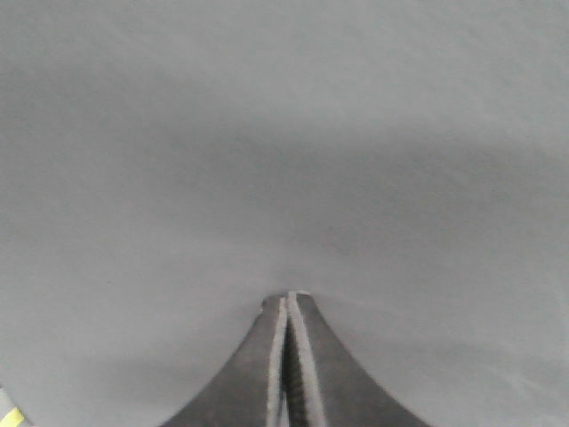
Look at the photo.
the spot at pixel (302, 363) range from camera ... 82 millimetres
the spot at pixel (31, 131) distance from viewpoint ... 116 millimetres
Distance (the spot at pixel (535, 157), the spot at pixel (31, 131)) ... 125 millimetres
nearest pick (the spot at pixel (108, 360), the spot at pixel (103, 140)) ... the spot at pixel (103, 140)
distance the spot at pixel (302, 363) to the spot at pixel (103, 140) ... 76 millimetres
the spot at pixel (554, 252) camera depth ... 106 millimetres
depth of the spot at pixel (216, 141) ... 109 millimetres
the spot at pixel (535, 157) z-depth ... 98 millimetres
